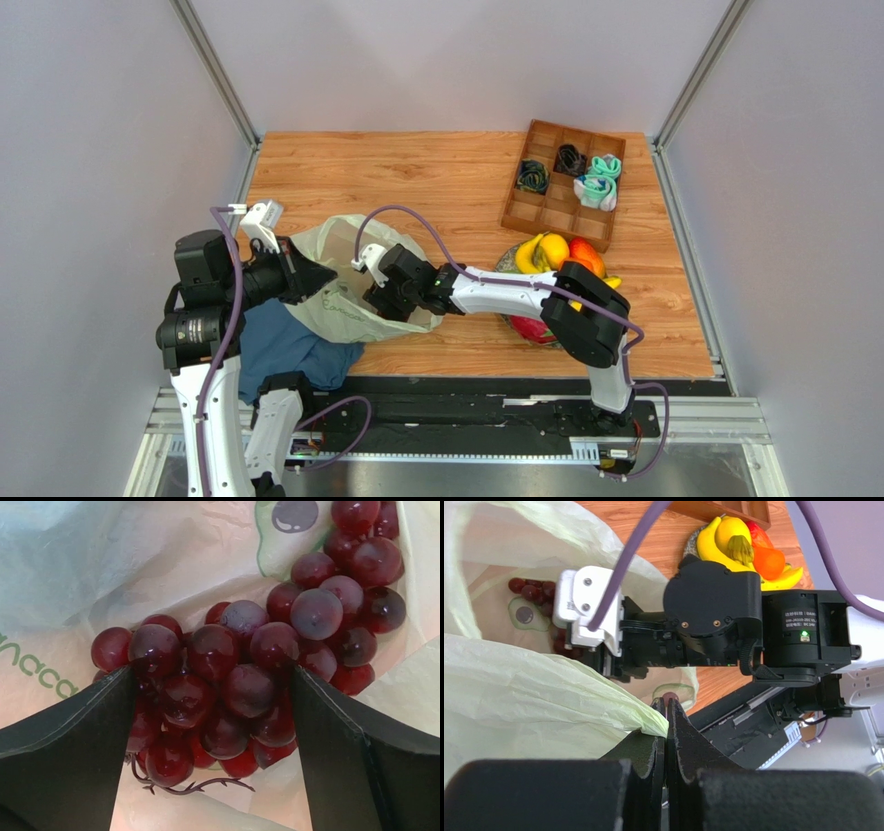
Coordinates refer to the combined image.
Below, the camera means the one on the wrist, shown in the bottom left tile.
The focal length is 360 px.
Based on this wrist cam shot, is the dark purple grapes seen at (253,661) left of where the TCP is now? no
